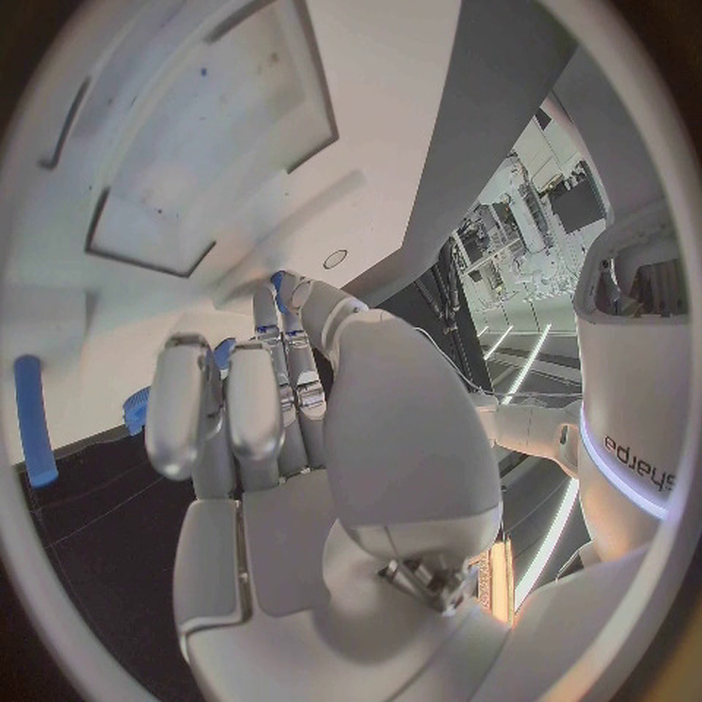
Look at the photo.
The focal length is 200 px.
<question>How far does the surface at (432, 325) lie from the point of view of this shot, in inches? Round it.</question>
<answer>~26 in</answer>
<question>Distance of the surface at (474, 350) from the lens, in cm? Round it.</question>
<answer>~126 cm</answer>
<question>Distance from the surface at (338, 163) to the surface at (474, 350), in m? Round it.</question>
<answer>~1.53 m</answer>
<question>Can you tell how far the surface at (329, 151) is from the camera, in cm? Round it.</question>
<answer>~7 cm</answer>
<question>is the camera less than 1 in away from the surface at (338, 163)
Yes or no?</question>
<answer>no</answer>
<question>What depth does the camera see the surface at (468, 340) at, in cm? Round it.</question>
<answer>~127 cm</answer>
